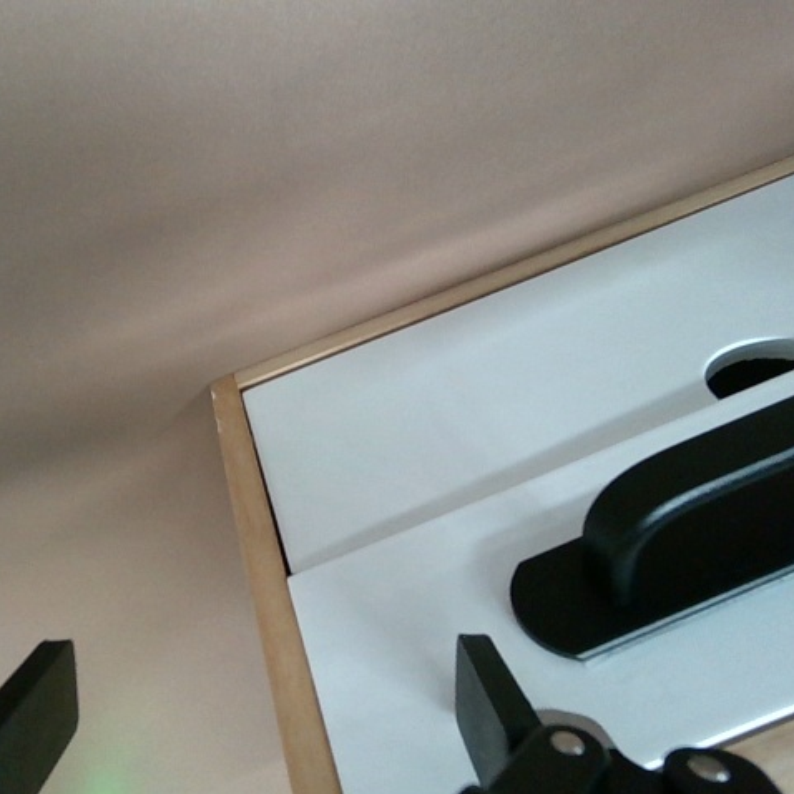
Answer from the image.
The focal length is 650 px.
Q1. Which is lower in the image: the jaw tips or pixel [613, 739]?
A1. Pixel [613, 739]

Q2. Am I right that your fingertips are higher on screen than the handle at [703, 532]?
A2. No

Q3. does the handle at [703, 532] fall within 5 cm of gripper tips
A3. No

